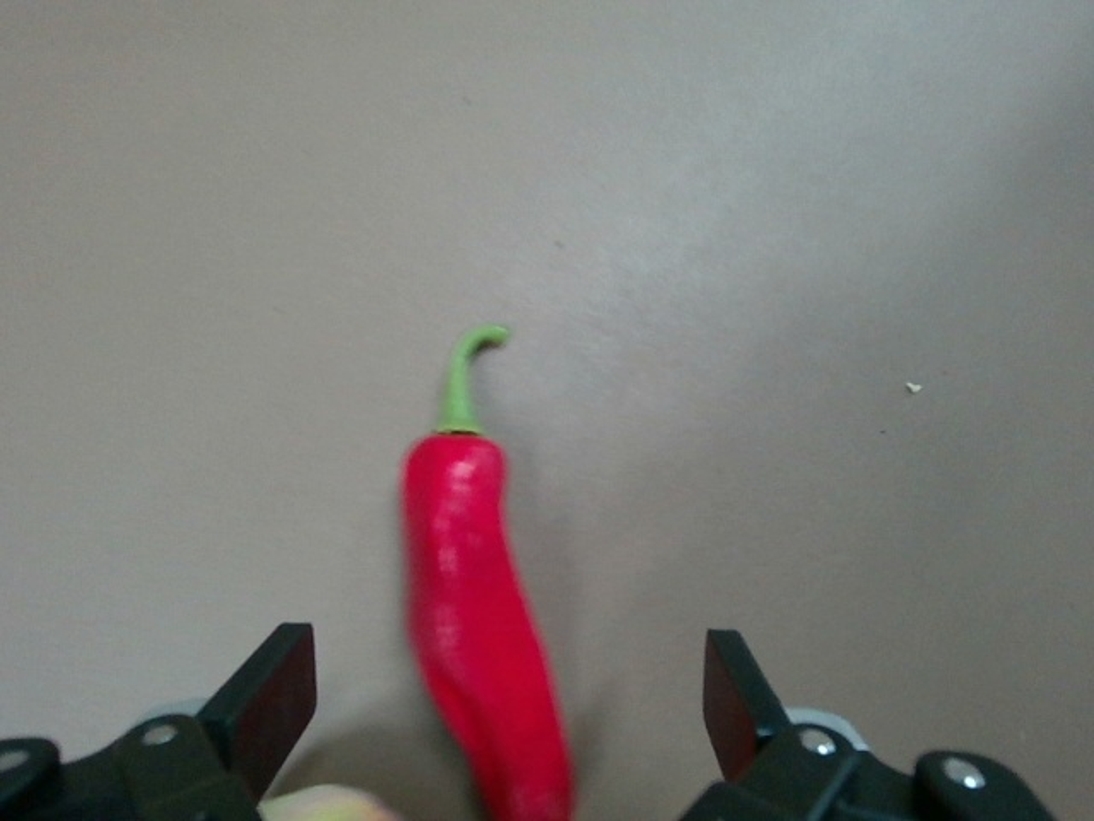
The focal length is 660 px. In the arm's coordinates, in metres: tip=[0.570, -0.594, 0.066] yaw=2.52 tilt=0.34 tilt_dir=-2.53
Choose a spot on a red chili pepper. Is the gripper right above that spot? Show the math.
Red chili pepper: pixel (472, 628)
Spot straight below the gripper: (505, 652)
Offset right in the image ≈ -0.010 m
Offset up in the image ≈ 0.007 m
Image right, in the arm's axes = (cos(yaw), sin(yaw)) = (cos(2.52), sin(2.52)) = (-0.813, 0.582)
Image up, in the arm's axes = (-sin(yaw), cos(yaw)) = (-0.582, -0.813)
Move = offset right × image right + offset up × image up = -0.010 × (-0.813, 0.582) + 0.007 × (-0.582, -0.813) = (0.004, -0.012) m
Target = tip + move = (0.570, -0.594) + (0.004, -0.012) = (0.574, -0.606) m
Distance to move = √(0.004² + (-0.012)²) = 0.013 m
Lined up (within 0.02 m)? 0.013 < 0.02, so yes
